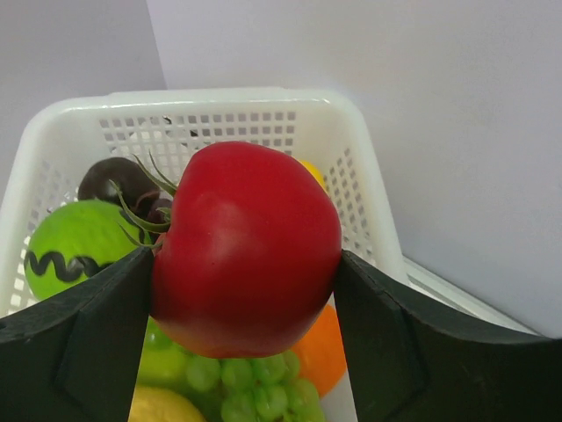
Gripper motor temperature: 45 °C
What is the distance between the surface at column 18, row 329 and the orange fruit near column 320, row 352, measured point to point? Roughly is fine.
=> Roughly 21 cm.
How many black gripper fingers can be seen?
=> Two fingers
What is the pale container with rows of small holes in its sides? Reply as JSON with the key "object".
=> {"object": "basket"}
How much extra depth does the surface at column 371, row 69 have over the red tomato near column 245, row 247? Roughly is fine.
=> Roughly 17 cm.
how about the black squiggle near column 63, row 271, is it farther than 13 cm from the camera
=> yes
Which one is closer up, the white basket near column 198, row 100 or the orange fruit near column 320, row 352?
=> The closer one is the orange fruit.
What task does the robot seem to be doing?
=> It seems to be moving a piece of produce into or out of a container.
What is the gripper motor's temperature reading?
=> 45 °C
